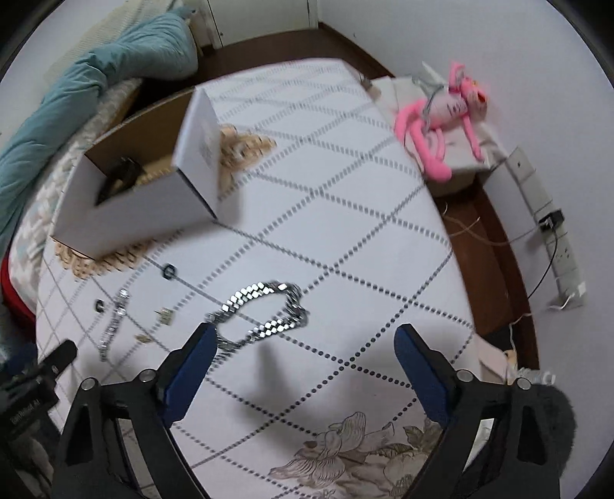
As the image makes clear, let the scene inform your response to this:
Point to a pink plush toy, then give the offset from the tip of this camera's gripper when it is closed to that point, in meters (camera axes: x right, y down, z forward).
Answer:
[445,114], offset (0.396, -0.451, 0.361)

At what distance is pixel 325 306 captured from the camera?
0.537 ft

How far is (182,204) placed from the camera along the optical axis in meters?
0.16

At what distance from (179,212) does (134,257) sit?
0.261ft

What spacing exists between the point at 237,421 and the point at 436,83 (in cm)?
87.7

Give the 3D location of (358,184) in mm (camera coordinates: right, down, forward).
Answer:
(46, -67, 195)

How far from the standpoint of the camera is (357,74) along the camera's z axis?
13.04 inches

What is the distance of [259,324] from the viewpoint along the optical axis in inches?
6.43

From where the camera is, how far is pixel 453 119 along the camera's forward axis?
0.50 m

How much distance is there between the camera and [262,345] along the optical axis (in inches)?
6.23

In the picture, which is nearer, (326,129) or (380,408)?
(380,408)

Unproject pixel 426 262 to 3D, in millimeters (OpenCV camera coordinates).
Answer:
(94, 1, 167)

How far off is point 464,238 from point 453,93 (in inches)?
17.74

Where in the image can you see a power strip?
(565, 255)

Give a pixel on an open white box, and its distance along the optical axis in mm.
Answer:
(150, 207), 152 mm

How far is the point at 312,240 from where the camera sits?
18.1 centimetres

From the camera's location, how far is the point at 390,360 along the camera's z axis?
0.15 m

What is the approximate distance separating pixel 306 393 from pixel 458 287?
0.458ft

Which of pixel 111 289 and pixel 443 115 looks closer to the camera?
pixel 111 289

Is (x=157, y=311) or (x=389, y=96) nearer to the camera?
(x=157, y=311)
